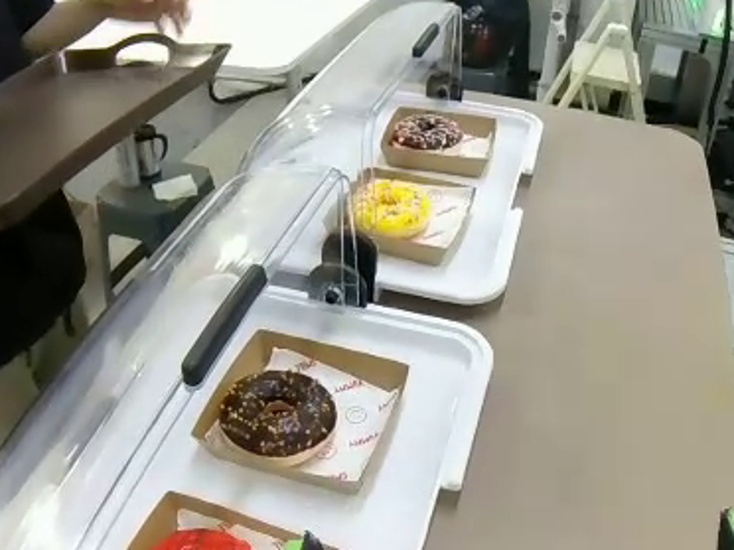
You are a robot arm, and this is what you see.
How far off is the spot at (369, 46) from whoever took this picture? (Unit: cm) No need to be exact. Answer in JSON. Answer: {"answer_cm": 79}
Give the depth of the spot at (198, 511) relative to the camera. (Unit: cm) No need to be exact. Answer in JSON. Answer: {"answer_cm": 49}
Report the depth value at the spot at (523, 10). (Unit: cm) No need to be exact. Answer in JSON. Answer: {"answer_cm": 255}
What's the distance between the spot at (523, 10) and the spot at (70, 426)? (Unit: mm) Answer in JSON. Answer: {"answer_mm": 2545}
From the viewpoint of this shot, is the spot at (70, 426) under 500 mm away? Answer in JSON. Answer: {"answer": true}
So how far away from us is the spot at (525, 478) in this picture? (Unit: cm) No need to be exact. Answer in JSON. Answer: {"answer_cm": 54}
